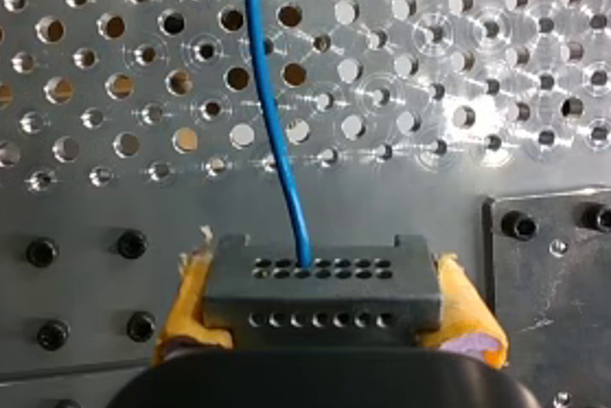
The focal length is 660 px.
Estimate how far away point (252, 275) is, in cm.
11.6
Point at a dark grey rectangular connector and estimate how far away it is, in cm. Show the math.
Position in the image: (358, 301)
Edge pixels: (206, 291), (439, 291)
Size in pixels = 439 - 206 = 233 px
Physical size ≈ 3.9 cm
Depth = focal length * physical size / size in pixels = 660 * 3.9 / 233 = 11.0 cm
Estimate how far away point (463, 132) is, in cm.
23.9
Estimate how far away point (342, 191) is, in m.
0.238
